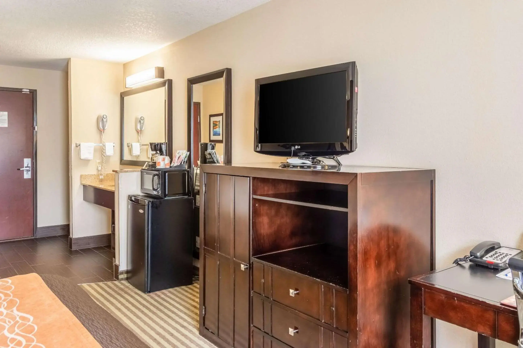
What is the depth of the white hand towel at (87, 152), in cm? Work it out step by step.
Edges: (87, 142), (87, 160)
True size ≈ 22.3 cm
Size in the image = 160 - 142 = 18 px
Focal length ≈ 380 px
Distance = focal length · true size / size in the image = 380 · 22.3 / 18 = 470.8 cm
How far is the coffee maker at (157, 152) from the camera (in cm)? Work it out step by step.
Edges: (154, 142), (154, 163)
True size ≈ 23.3 cm
Size in the image = 163 - 142 = 21 px
Distance = focal length · true size / size in the image = 380 · 23.3 / 21 = 421.6 cm
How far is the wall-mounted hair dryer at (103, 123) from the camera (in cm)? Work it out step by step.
Edges: (102, 114), (102, 131)
True size ≈ 22.2 cm
Size in the image = 131 - 114 = 17 px
Distance = focal length · true size / size in the image = 380 · 22.2 / 17 = 496.2 cm
